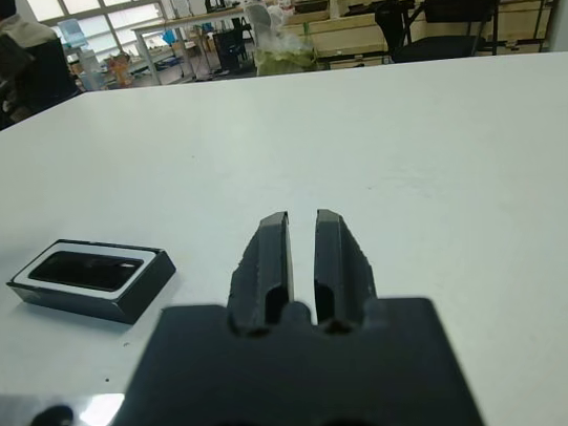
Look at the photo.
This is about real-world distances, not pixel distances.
The distance separating the point at column 529, row 252 and the point at column 29, row 338 is roughly thirty-two centimetres.
The point at column 29, row 338 and the point at column 546, row 91 differ in depth, and the closer of them is the point at column 29, row 338.
The camera is separated from the point at column 259, row 32 by two hundred sixty-four centimetres.
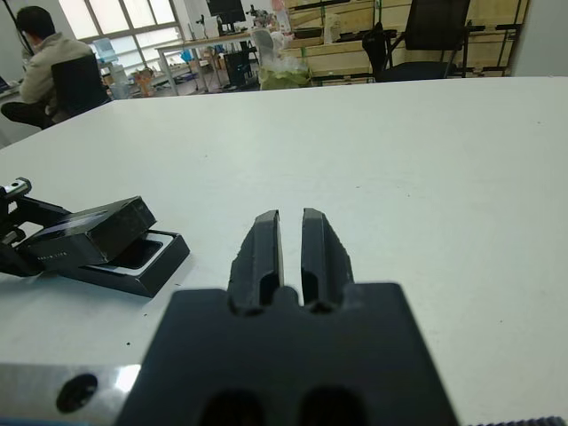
The distance separating the point at column 410, row 194 and the point at column 456, row 190 is roughly four centimetres.
The point at column 129, row 362 and the point at column 360, row 111 differ in depth, and the closer of them is the point at column 129, row 362.
The camera is separated from the point at column 456, row 190 by twenty-four centimetres.
